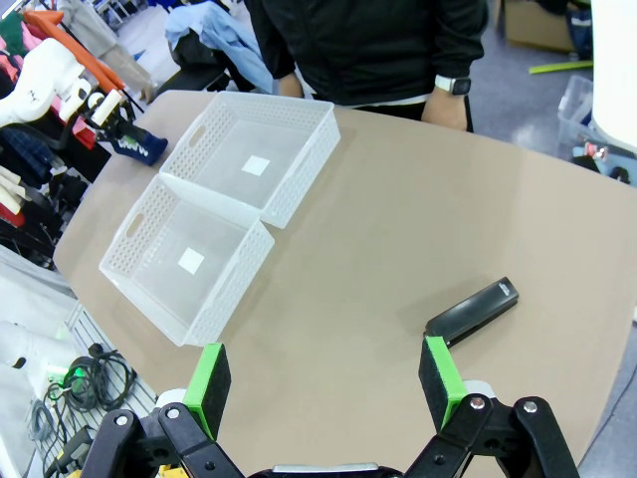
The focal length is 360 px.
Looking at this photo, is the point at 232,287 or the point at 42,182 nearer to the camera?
the point at 232,287

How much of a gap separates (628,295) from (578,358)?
0.360ft

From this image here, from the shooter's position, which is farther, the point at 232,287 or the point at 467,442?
the point at 232,287

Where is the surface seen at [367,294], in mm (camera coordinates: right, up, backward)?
(63, -61, -465)

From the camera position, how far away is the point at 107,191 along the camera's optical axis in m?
0.828

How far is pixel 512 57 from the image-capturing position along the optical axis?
1687mm

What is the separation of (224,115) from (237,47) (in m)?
1.450

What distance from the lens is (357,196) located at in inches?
21.08

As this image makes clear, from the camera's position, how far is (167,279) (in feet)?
1.989

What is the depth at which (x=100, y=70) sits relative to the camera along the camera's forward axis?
5.042ft

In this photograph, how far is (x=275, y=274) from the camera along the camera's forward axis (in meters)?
0.530

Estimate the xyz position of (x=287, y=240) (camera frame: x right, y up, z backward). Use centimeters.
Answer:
(-4.9, 1.0, -54.8)

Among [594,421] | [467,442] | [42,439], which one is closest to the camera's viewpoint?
[467,442]

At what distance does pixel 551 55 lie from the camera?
1.594 m

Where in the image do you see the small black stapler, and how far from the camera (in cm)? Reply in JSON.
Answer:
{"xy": [474, 311], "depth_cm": 36.4}

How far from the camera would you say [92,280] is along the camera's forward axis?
2.307 feet

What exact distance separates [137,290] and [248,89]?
74.29 inches

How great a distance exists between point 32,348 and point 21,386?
20.3cm
